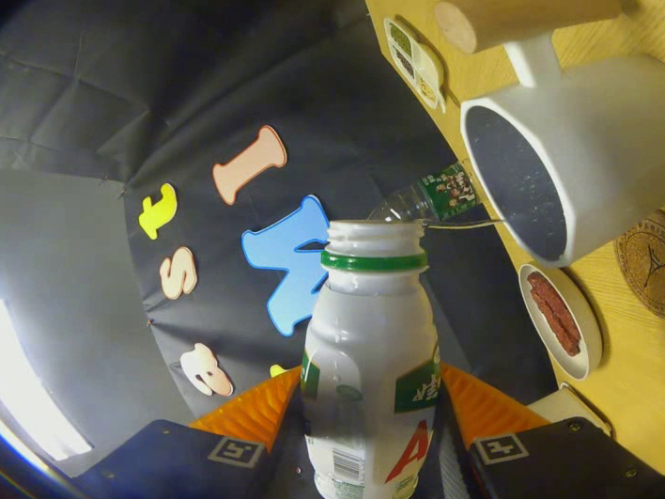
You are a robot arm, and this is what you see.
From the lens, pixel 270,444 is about 74 mm away.
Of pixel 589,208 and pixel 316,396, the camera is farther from pixel 316,396.
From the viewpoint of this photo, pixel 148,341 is 1167 mm away.
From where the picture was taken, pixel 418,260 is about 92 mm away.
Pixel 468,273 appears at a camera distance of 652 mm.
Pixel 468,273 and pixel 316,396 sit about 636 mm from each other.
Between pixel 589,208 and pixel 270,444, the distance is 117 mm.
